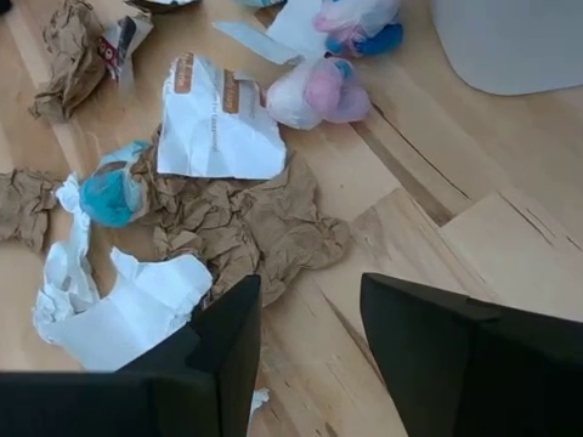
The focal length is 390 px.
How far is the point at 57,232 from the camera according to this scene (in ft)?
0.906

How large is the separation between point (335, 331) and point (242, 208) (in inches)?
3.46

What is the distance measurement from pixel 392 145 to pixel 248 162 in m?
0.084

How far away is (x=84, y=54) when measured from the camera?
277 millimetres

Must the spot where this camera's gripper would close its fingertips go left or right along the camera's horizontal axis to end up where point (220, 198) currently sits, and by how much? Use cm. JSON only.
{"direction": "left", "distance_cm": 4.9}

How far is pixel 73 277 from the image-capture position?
0.240 metres

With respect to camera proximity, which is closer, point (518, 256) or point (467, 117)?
point (518, 256)

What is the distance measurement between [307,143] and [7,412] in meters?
0.220

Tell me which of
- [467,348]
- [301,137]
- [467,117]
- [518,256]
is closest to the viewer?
[467,348]

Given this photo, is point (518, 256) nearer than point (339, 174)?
Yes

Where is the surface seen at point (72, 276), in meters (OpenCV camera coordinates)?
(-0.138, 0.036, 0.240)

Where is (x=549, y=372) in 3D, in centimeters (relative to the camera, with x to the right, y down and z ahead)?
(2.9, 1.7, 4.5)

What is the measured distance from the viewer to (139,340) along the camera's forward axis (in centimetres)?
23.3

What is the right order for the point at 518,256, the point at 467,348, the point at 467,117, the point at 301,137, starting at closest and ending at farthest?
the point at 467,348 → the point at 518,256 → the point at 467,117 → the point at 301,137

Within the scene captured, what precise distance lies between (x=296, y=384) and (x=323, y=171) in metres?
0.120

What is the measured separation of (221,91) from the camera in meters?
0.240

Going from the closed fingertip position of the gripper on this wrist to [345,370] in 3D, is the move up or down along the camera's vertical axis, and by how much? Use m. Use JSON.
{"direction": "down", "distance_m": 0.059}

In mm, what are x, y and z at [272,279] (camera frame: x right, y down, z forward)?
(-10, 33, 211)

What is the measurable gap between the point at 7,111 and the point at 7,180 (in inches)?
3.23

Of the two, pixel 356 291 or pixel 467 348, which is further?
pixel 356 291

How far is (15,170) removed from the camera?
0.291m

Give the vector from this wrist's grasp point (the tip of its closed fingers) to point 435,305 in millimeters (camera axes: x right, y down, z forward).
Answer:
(21, -3, -36)

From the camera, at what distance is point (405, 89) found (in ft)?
0.766

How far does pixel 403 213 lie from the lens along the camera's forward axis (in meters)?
0.215

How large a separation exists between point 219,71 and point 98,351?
0.624ft

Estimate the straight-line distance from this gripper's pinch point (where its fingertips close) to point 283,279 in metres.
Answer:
0.105

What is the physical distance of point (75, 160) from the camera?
0.292 m
